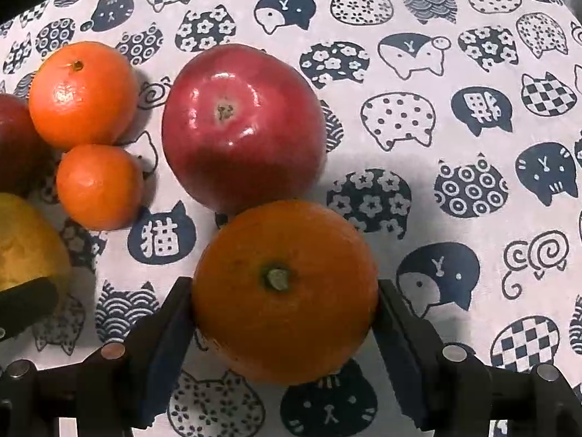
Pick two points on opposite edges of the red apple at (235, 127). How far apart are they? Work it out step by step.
Actual size: about 6.5 cm
Edge pixels: (163, 147), (320, 105)
Size in pixels = sqrt((320 - 163)^2 + (147 - 105)^2) = 163 px
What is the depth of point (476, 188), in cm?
15.2
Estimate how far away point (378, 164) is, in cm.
16.5
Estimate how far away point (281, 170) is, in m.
0.126
